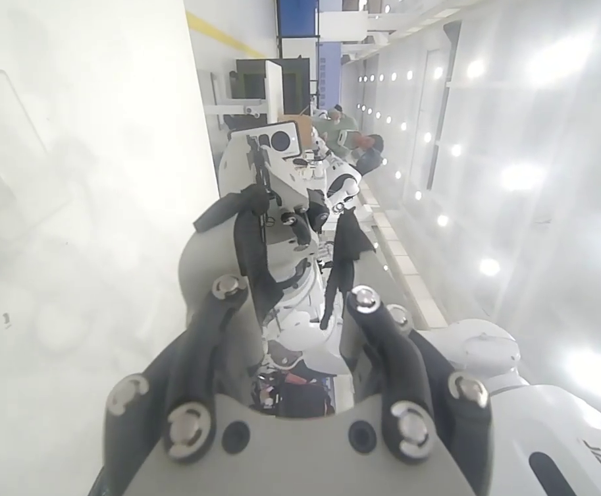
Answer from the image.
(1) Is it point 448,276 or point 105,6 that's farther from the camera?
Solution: Point 448,276.
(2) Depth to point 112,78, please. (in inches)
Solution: 13 inches.
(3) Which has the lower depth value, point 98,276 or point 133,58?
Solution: Point 98,276.
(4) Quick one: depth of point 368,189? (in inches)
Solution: 282 inches.
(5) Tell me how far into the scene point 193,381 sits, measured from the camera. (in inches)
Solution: 3 inches.
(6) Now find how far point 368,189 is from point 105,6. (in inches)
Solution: 284 inches.
